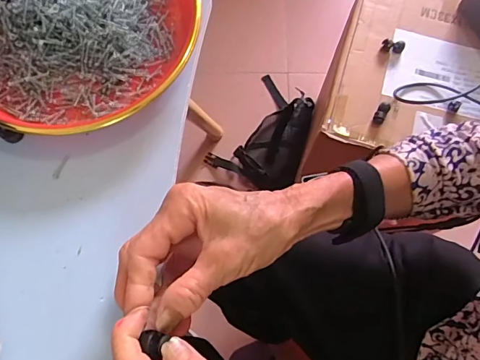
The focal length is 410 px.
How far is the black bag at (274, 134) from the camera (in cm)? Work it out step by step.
Endpoints: (302, 91), (255, 187)
Actual size ~ 27.2 cm
Size in the image = sqrt((302 - 255)**2 + (187 - 91)**2) = 107 px
Distance from the camera = focal length * actual size / size in the image = 410 * 27.2 / 107 = 104.2 cm
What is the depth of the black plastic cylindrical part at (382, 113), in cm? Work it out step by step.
Endpoints: (387, 102), (375, 124)
Actual size ~ 3.9 cm
Size in the image = sqrt((387 - 375)**2 + (124 - 102)**2) = 25 px
Distance from the camera = focal length * actual size / size in the image = 410 * 3.9 / 25 = 64.0 cm
